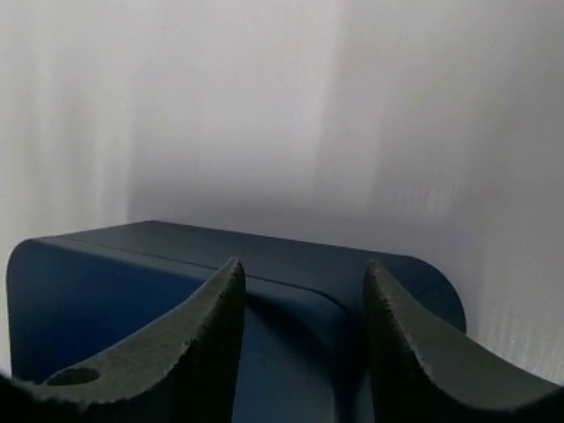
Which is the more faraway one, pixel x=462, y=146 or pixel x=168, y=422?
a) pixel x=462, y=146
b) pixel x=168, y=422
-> a
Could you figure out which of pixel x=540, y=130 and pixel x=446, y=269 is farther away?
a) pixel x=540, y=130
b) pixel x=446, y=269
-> b
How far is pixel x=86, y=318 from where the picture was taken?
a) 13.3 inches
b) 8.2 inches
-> b
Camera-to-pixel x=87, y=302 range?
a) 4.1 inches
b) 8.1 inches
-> b
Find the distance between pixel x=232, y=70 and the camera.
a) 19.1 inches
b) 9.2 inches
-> b
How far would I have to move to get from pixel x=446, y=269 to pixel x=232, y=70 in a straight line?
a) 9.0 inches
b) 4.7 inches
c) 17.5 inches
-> b
